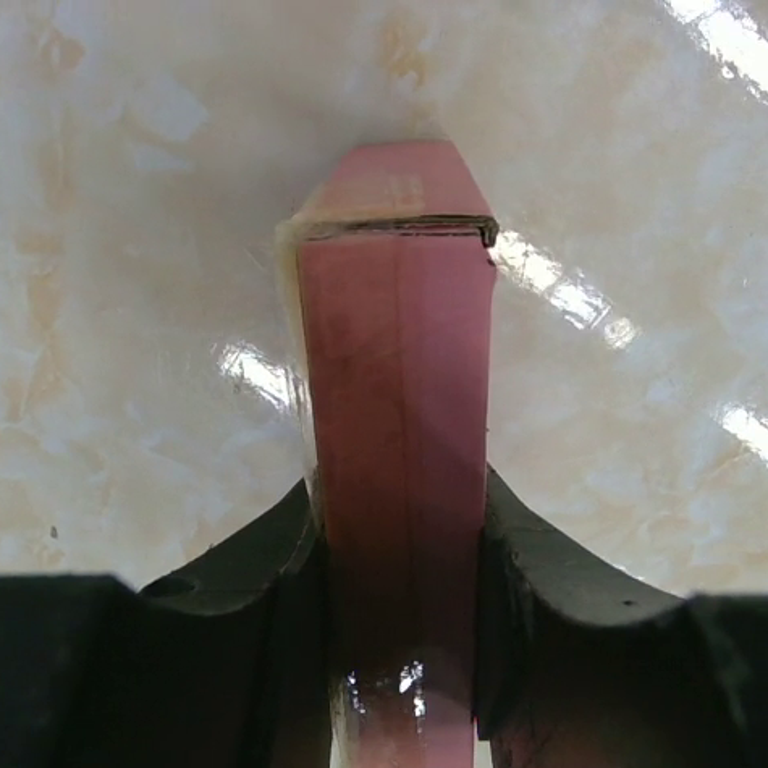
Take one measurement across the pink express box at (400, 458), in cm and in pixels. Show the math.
Real span ≈ 2.4 cm
Endpoints: (317, 458), (485, 458)
Span in the image = 485 - 317 = 168 px
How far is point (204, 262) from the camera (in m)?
0.163
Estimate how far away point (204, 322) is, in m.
0.170
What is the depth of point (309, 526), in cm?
9.8
